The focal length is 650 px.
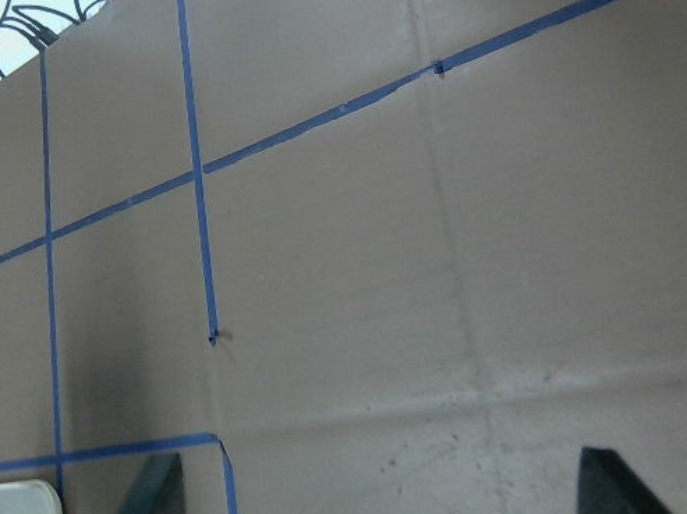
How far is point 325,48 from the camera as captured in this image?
54.2 centimetres

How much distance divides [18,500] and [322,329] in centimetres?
37.7

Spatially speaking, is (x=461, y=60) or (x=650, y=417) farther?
(x=461, y=60)

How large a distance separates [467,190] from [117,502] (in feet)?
1.473

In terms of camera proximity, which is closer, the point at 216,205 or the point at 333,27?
the point at 333,27

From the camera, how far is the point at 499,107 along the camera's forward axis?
453 mm

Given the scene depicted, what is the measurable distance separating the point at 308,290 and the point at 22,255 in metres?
0.423

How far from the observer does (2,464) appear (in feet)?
2.427

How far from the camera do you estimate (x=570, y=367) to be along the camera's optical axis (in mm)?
410

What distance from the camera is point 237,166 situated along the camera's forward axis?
583 millimetres

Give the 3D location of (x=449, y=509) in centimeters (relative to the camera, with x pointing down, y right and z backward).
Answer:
(17.0, 7.1, -44.5)

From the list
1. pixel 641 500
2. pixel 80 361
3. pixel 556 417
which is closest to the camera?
pixel 641 500

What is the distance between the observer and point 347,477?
49.1 cm

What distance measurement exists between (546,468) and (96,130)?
0.566m

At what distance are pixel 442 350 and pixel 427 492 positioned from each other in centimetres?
9.8

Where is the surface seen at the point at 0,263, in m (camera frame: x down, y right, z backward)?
(0.009, -0.420, -0.786)

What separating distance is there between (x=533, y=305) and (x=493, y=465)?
0.354ft

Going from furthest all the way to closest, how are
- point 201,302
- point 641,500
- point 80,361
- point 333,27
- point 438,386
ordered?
point 80,361, point 201,302, point 333,27, point 438,386, point 641,500

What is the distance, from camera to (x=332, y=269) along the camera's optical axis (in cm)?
51.6

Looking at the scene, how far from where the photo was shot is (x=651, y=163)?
1.299ft

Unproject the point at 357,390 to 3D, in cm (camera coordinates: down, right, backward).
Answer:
(10.1, 1.0, -49.3)

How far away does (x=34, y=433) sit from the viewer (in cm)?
71.2

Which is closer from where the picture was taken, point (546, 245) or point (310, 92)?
point (546, 245)
